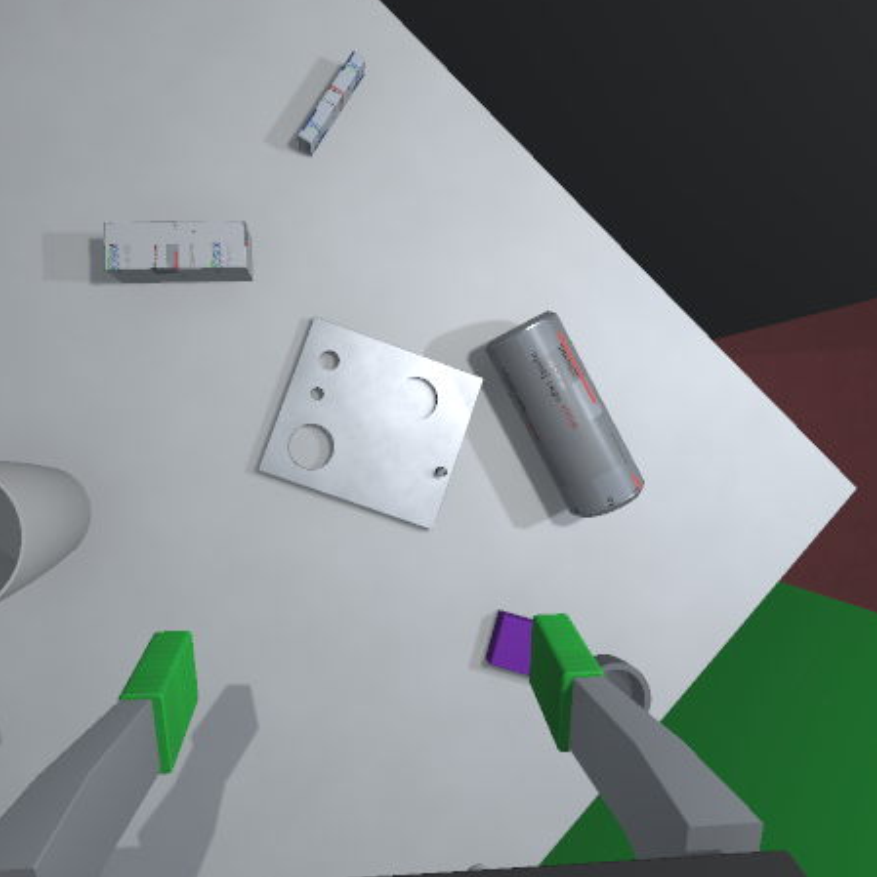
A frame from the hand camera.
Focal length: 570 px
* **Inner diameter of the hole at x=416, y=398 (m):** 0.031
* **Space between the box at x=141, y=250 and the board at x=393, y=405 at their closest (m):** 0.050
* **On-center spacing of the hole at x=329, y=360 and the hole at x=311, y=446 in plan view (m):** 0.061
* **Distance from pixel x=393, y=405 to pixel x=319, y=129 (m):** 0.196
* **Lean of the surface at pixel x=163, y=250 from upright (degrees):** 90
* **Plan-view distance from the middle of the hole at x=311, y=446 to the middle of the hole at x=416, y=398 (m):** 0.080
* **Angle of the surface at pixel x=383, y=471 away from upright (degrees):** 90
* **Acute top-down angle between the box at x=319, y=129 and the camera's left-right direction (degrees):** 59
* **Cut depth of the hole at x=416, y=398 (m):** 0.006
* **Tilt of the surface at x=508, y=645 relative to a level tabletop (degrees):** 1
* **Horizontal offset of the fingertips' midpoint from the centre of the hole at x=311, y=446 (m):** 0.060
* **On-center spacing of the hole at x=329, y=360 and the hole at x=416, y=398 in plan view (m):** 0.066
